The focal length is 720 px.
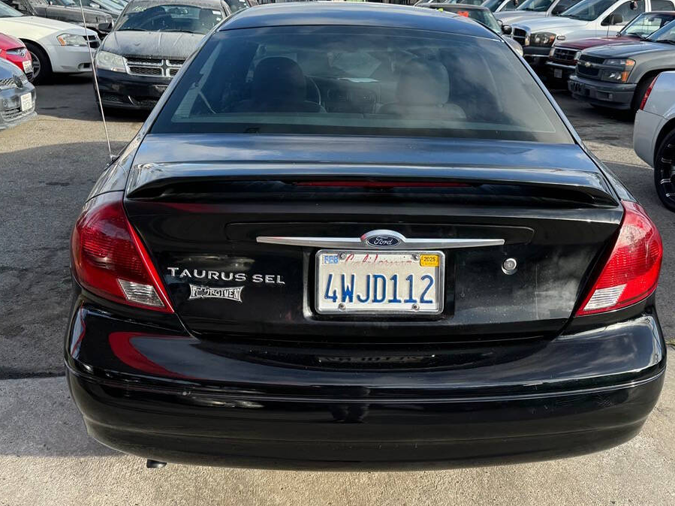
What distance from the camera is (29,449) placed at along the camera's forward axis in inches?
110

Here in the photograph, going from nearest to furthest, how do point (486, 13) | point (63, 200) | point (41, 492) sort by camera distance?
point (41, 492) < point (63, 200) < point (486, 13)

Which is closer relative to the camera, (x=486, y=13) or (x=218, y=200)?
(x=218, y=200)

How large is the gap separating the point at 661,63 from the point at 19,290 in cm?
923

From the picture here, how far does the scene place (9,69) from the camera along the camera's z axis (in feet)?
27.1

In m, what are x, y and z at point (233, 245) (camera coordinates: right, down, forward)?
(-0.28, -0.02, 1.94)

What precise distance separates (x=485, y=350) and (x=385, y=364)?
0.95ft

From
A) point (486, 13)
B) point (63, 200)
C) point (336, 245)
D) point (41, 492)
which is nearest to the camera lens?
point (336, 245)

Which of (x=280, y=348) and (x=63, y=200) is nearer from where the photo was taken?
(x=280, y=348)

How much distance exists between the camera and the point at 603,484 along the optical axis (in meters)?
2.65

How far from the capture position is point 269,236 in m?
1.92

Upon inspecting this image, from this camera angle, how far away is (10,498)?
255 centimetres

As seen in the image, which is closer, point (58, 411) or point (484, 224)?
point (484, 224)

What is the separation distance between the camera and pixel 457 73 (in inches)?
115

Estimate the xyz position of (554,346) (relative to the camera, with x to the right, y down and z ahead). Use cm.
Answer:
(63, 27, 205)

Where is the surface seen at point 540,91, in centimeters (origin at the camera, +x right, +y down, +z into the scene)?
(83, -66, 287)

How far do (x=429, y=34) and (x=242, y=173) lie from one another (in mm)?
1520

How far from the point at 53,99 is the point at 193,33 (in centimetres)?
270

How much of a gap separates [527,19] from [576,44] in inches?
149

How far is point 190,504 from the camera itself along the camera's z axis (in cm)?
254

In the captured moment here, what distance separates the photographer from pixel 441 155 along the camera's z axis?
2.22m

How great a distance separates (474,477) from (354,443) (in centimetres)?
90

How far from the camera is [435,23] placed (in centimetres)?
328
